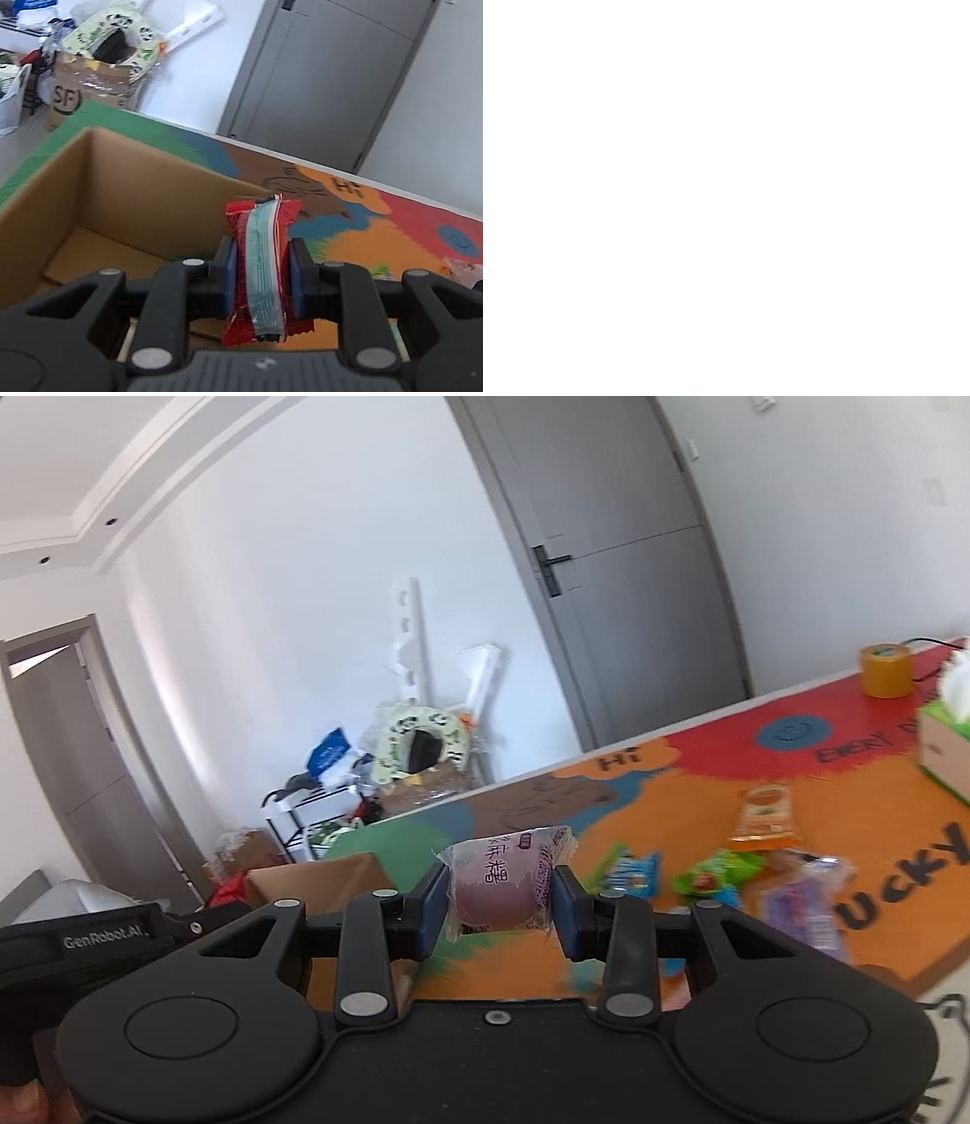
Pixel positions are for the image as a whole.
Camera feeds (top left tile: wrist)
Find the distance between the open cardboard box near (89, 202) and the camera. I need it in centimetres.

29.6

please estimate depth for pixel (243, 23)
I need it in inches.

69.2

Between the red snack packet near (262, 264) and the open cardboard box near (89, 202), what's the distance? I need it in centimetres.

21.9

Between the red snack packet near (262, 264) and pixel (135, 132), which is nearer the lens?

red snack packet near (262, 264)

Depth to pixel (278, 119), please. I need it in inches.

80.3

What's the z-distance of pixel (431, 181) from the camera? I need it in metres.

1.505

